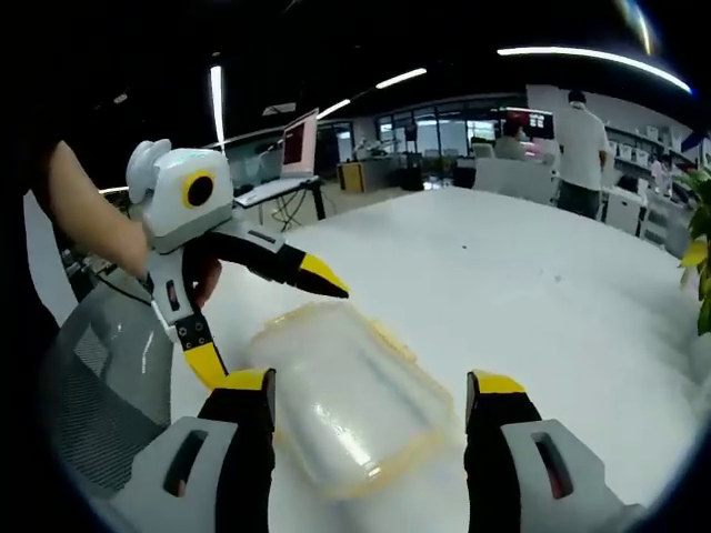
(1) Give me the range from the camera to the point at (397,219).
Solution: Around 68.8 cm.
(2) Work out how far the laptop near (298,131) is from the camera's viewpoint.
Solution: Around 76.9 cm.
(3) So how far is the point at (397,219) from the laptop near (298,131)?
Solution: Around 52.6 cm.
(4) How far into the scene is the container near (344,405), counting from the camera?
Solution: Around 20.4 cm.
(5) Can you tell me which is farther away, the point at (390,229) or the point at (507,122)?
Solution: The point at (507,122).
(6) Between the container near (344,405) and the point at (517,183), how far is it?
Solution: Around 131.9 cm.
